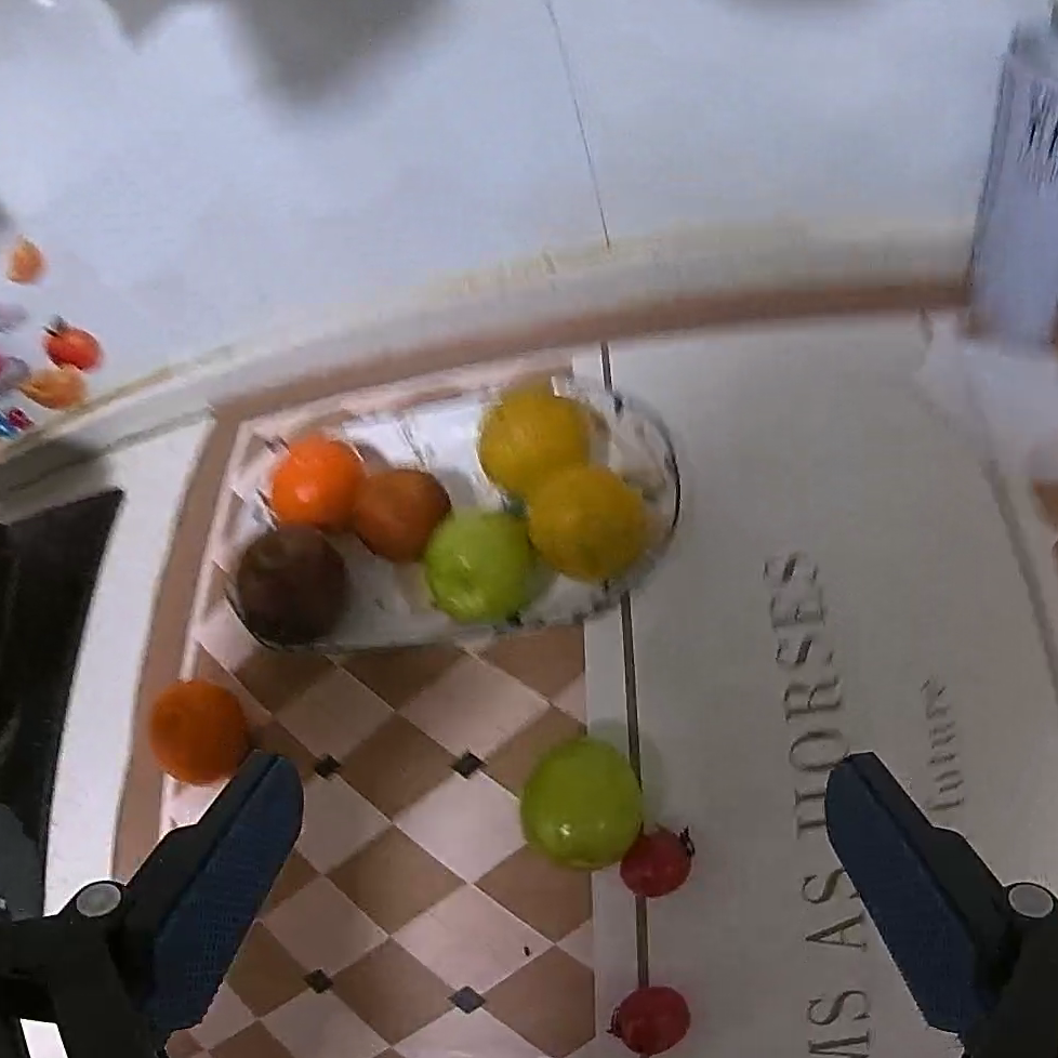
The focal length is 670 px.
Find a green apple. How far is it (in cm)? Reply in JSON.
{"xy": [478, 560], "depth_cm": 30.8}
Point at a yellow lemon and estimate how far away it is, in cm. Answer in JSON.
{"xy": [586, 516], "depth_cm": 30.5}
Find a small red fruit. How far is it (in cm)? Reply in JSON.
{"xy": [652, 1019], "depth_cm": 23.1}
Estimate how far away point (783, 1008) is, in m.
0.24
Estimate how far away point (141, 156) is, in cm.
30.3
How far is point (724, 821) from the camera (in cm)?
28.7
